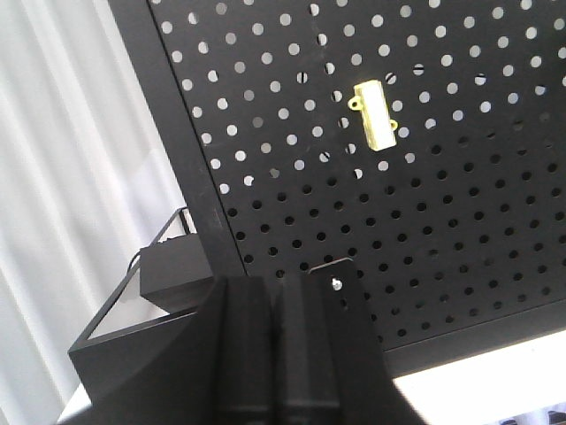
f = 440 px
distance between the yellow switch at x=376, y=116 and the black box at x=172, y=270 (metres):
0.19
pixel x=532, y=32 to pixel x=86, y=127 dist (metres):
0.87
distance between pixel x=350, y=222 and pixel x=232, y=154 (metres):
0.08
